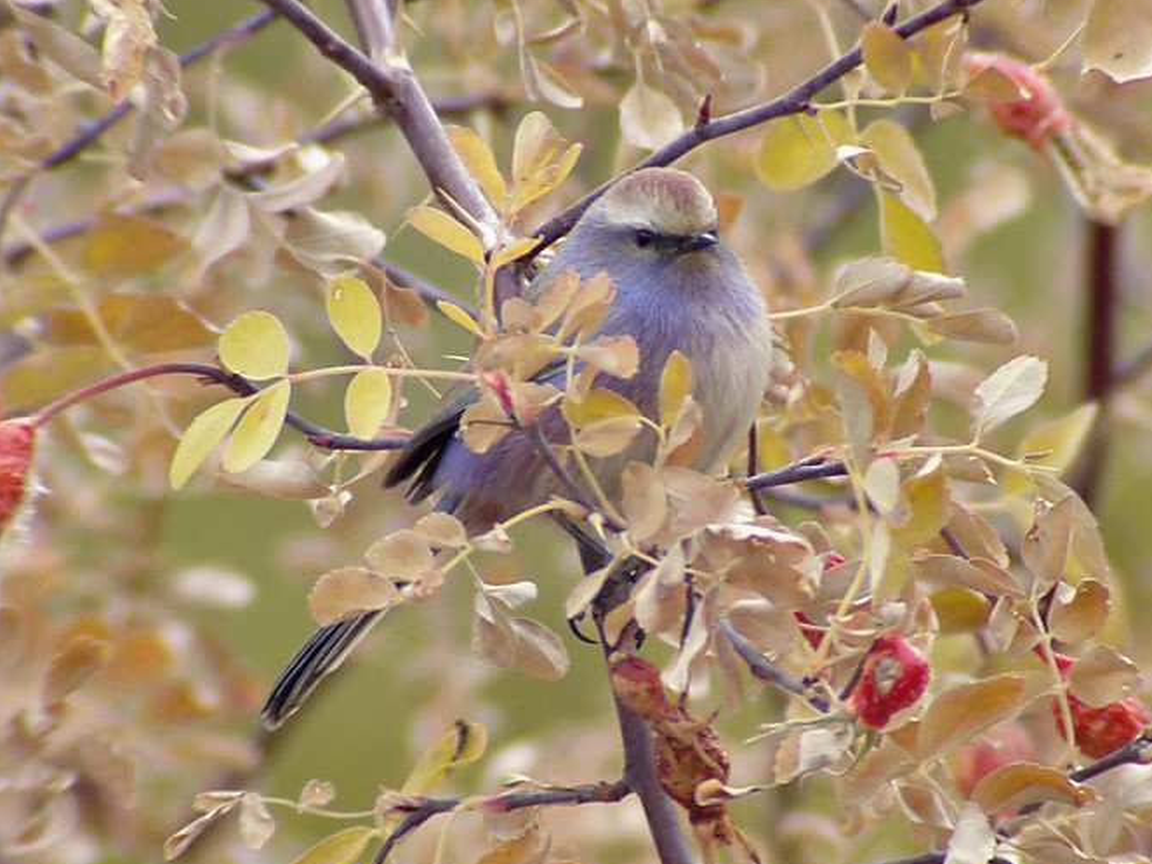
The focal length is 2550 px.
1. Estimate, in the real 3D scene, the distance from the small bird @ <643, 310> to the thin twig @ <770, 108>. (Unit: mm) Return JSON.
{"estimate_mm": 85}
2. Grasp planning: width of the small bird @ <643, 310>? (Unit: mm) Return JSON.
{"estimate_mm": 38}
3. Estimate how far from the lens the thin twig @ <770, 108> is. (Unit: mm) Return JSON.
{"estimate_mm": 310}
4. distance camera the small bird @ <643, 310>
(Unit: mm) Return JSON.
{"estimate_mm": 391}
